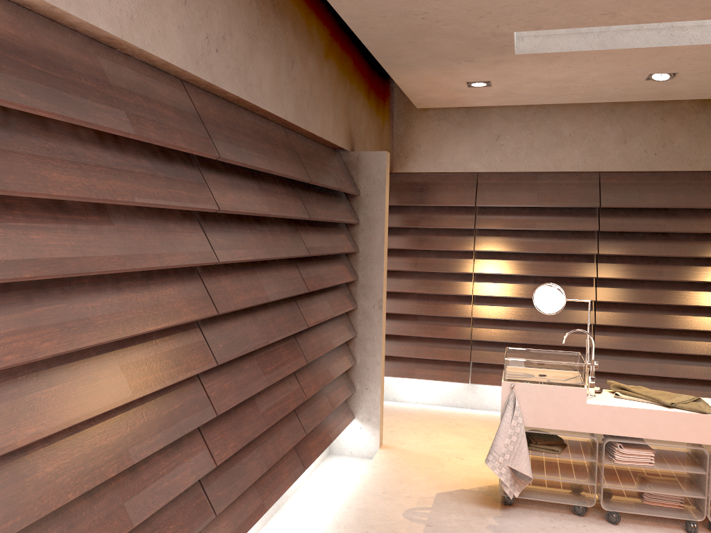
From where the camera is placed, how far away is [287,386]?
3097 mm

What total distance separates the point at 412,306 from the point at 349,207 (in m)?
1.61

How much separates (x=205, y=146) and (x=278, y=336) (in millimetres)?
1019

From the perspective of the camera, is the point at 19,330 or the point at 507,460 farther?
the point at 507,460

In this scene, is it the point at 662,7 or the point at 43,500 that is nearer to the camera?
the point at 43,500

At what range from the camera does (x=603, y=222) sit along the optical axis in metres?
4.95

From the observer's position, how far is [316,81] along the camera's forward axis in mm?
3420

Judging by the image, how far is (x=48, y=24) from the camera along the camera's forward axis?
161 centimetres

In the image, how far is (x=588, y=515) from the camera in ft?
10.6

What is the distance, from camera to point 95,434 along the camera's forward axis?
1712 millimetres

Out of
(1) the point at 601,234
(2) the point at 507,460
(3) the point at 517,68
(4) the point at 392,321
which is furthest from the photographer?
(4) the point at 392,321

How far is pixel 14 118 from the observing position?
145 centimetres

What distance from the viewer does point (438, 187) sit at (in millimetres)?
5335

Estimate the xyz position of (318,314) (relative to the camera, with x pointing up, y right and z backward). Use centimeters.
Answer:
(-26, -21, -342)

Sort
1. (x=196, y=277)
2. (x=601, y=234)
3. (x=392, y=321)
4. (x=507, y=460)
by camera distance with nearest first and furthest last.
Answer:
1. (x=196, y=277)
2. (x=507, y=460)
3. (x=601, y=234)
4. (x=392, y=321)

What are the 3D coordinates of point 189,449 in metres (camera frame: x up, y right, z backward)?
(-0.65, -0.59, -2.19)

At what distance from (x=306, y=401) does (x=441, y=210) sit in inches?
97.9

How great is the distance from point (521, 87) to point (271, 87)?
219cm

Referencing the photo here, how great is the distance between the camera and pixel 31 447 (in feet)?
4.96

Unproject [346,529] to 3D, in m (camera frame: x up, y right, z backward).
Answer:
(-1.29, -0.04, -3.02)

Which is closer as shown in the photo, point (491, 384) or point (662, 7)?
point (662, 7)

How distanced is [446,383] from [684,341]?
194 centimetres

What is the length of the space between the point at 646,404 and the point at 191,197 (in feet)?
8.19
